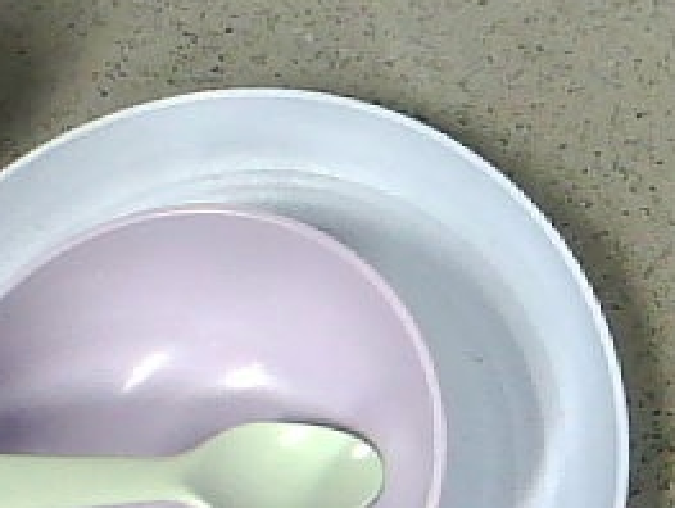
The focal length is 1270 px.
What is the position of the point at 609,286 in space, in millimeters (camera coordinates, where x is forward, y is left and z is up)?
(364, -79, -9)

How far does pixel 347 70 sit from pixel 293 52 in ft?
0.067

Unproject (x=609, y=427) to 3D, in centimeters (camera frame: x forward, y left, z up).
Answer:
(31.8, -7.0, -4.4)

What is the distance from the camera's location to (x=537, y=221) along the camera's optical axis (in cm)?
34.4

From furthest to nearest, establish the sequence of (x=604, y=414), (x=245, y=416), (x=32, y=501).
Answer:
1. (x=245, y=416)
2. (x=604, y=414)
3. (x=32, y=501)

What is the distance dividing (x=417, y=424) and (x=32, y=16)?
0.729 feet

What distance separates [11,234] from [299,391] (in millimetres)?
99

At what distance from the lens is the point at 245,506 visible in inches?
13.18

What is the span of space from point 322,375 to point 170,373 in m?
0.044

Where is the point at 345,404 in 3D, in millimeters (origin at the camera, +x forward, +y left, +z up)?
(348, -2, -41)

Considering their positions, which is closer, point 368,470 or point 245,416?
point 368,470

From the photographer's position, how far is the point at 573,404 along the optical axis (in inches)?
12.96

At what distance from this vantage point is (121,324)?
1.176 feet

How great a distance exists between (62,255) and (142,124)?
6.4 centimetres

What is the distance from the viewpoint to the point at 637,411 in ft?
1.131

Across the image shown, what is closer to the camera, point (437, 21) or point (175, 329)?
point (175, 329)

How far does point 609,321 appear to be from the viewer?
1.173 feet

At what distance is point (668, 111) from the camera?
390 mm

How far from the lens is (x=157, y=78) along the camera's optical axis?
43.2cm

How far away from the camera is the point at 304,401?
1.158 feet

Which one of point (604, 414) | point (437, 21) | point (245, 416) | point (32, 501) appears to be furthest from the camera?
point (437, 21)

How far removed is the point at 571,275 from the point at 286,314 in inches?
3.14

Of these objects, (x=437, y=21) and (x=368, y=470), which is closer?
(x=368, y=470)
